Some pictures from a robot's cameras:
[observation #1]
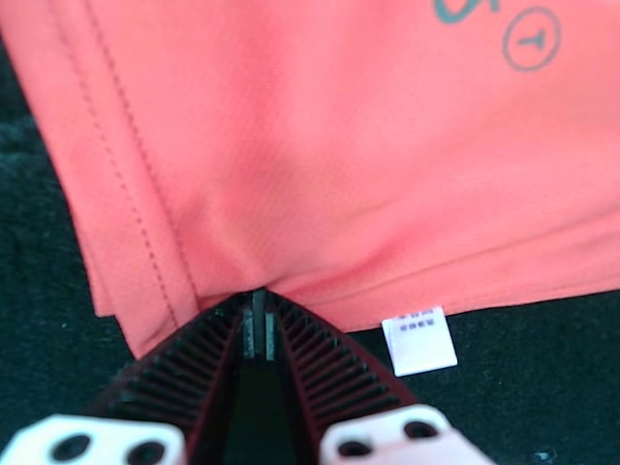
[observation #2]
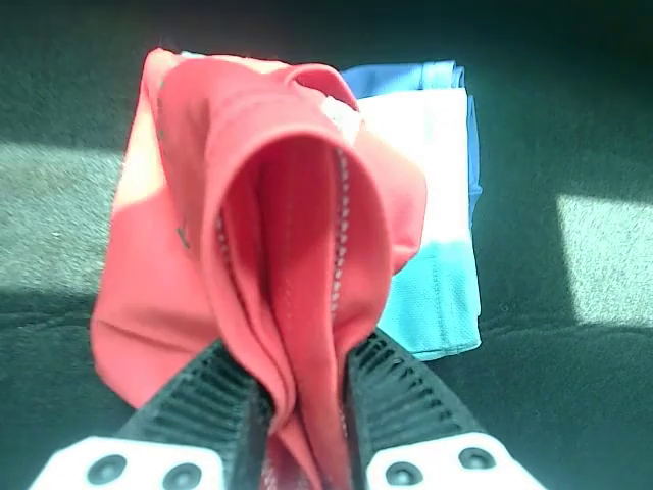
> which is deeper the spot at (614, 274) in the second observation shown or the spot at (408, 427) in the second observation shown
the spot at (614, 274) in the second observation shown
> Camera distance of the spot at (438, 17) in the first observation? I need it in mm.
approximately 101 mm
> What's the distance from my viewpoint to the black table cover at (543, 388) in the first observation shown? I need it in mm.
approximately 148 mm
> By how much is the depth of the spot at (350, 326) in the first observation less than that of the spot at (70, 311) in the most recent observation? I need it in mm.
134 mm
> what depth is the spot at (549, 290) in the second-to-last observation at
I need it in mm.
approximately 133 mm
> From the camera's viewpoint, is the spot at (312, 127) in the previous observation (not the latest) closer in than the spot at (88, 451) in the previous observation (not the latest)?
no
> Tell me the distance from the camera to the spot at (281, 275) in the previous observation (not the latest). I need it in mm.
approximately 120 mm
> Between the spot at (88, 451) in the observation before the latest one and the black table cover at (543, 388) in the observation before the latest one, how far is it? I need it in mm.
approximately 141 mm
